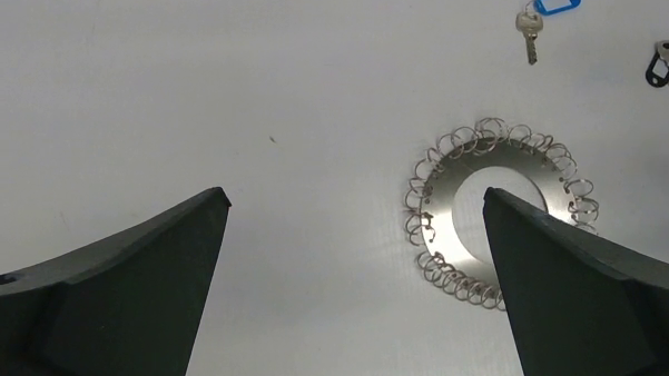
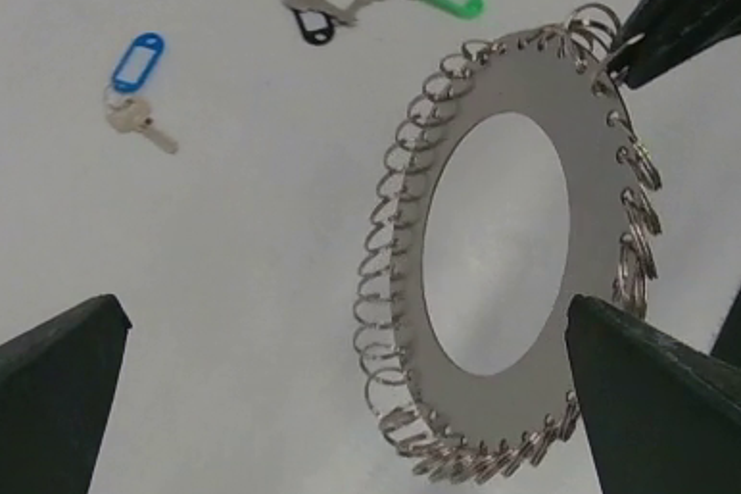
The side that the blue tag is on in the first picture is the right.
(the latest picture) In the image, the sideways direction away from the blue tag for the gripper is right.
